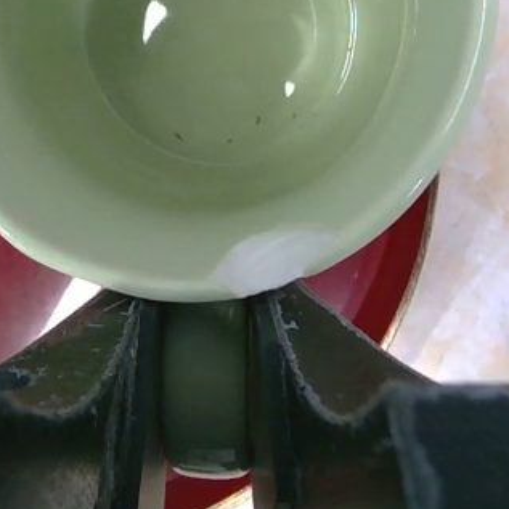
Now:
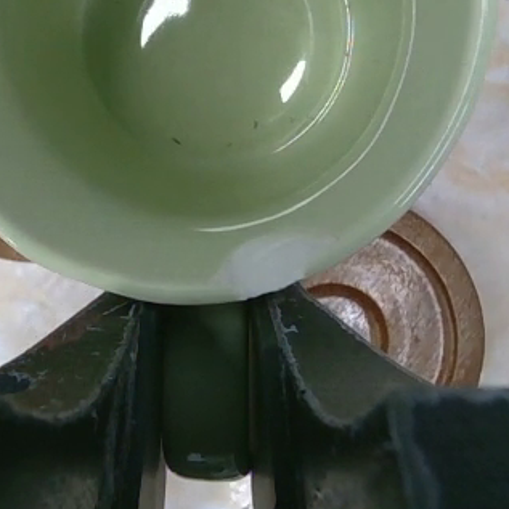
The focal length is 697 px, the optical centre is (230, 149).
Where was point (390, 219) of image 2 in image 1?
moved
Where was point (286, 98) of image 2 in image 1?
moved
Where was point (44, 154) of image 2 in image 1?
moved
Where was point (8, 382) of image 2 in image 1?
on the gripper
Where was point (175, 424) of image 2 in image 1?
on the gripper
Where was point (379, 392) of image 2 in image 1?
on the gripper
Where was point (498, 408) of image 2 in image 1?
on the gripper
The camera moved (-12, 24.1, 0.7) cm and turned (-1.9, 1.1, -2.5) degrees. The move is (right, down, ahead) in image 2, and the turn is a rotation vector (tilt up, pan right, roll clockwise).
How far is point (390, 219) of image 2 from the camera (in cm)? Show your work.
Match in image 1: it moved, so can't triangulate
Depth ≈ 10.1 cm
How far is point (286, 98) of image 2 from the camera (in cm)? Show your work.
Match in image 1: it moved, so can't triangulate
Depth ≈ 13.9 cm
